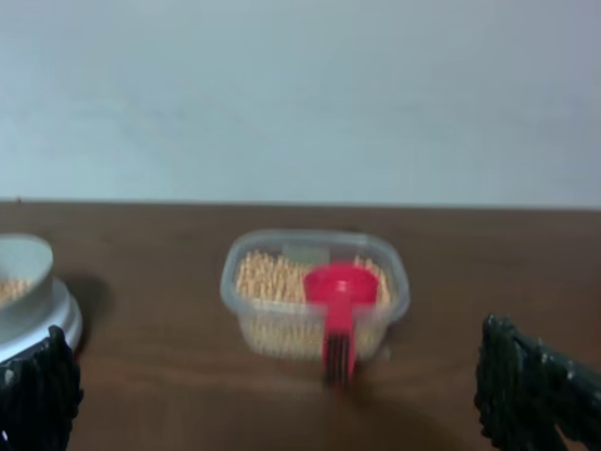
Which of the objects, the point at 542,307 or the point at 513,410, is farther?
the point at 542,307

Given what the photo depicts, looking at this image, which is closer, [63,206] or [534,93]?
[534,93]

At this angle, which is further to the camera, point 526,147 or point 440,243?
point 526,147

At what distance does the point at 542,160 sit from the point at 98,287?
0.625 meters

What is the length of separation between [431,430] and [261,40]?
46.7 cm

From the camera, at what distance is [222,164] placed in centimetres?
59.7

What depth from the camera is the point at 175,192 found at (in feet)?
2.022

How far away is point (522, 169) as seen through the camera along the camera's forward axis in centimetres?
62.1

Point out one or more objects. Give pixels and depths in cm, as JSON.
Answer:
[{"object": "scoop", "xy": [338, 307], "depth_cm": 32.0}, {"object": "tub", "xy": [261, 301], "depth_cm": 31.9}]

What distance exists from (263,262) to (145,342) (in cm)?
13.4

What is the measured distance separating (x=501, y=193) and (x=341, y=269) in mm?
383

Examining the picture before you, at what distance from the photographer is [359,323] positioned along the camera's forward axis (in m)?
0.319

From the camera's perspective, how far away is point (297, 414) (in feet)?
1.037

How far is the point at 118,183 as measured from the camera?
1.984 ft

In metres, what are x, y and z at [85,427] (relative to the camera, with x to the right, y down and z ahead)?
(-0.163, 0.153, 0.294)

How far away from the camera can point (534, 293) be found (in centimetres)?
46.1

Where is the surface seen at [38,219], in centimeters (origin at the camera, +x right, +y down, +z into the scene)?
(-38.7, -0.8, 56.7)

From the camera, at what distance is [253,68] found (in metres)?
0.534
